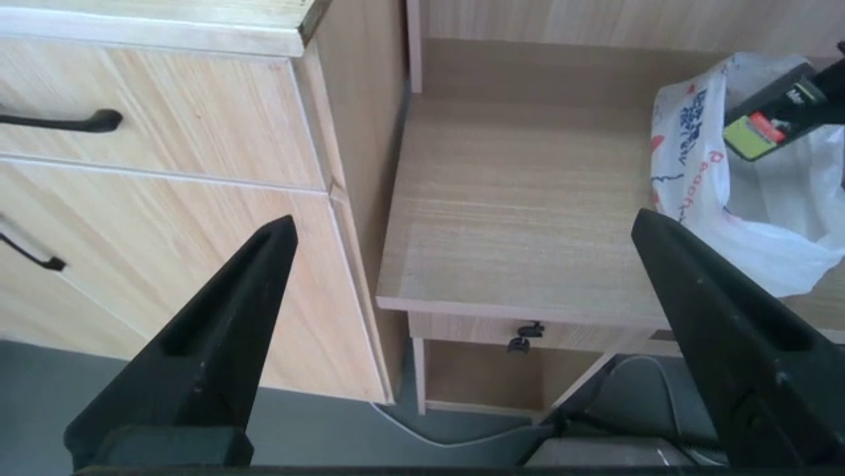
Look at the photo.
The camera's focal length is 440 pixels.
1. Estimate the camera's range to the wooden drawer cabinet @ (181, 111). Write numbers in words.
Thirty-three centimetres
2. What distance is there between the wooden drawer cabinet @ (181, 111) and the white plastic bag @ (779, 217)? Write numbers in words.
Sixty-three centimetres
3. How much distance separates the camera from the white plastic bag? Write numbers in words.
Fifty-one centimetres
